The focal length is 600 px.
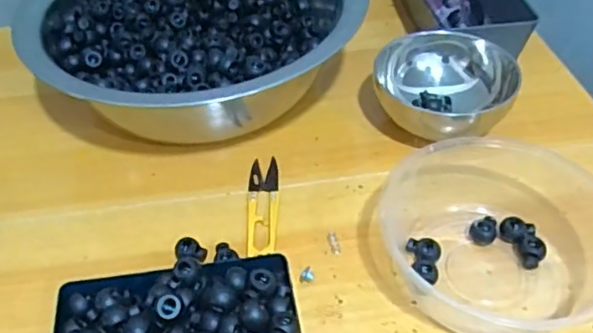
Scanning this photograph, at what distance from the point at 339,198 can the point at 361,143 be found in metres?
0.06

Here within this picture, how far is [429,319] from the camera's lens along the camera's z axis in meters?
0.39

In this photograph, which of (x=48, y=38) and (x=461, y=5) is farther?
(x=461, y=5)

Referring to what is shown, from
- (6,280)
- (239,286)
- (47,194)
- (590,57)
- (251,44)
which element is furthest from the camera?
(590,57)

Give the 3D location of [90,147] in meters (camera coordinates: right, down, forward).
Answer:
(-0.177, -0.016, 0.508)

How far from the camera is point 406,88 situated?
1.674ft

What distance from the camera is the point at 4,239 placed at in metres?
0.43

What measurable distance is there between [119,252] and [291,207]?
130 mm

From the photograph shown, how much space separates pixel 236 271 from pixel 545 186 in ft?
0.81

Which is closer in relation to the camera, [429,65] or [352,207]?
[352,207]

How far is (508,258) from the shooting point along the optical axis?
0.42 metres

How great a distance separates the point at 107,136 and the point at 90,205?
0.08 metres

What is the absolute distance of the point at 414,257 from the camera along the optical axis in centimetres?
41.5

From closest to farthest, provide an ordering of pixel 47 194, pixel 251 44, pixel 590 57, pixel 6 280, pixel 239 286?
pixel 239 286, pixel 6 280, pixel 47 194, pixel 251 44, pixel 590 57

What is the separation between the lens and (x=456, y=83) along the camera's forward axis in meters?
0.51

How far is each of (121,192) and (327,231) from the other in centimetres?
16.6

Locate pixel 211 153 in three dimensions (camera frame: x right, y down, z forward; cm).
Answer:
(-7.2, -1.1, 50.3)

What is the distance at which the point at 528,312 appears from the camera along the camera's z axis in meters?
0.39

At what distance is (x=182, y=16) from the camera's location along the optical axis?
1.696 feet

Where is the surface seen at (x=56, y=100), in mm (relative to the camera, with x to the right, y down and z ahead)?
(-225, -62, 552)

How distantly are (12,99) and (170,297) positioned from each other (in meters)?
0.31

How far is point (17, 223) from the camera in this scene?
0.45 metres

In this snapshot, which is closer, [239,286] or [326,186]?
[239,286]
